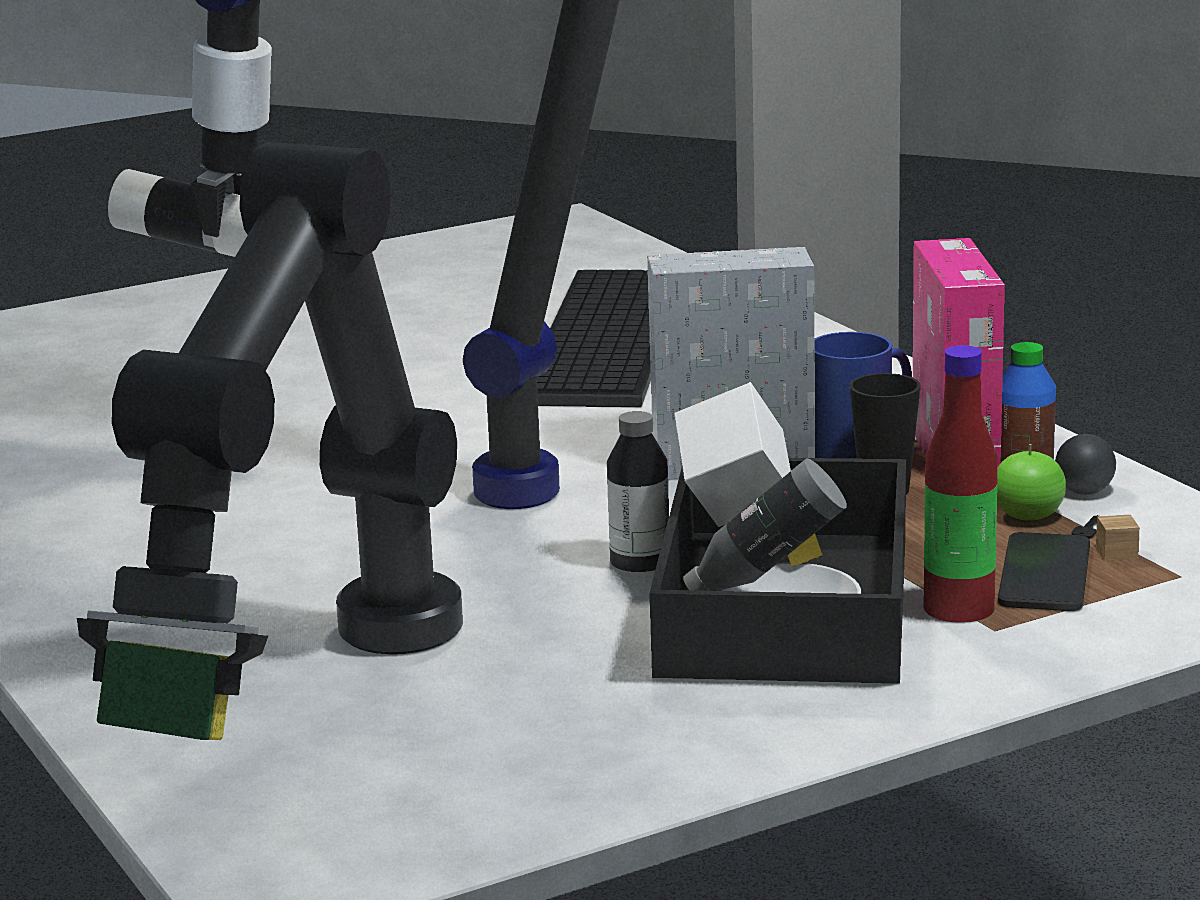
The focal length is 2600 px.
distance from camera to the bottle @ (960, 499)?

The bottle @ (960, 499) appears at a camera distance of 7 feet.

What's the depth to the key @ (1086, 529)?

Looking through the camera, the key @ (1086, 529) is about 8 feet away.

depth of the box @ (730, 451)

Relative to the camera, the box @ (730, 451) sits at a depth of 7 feet.

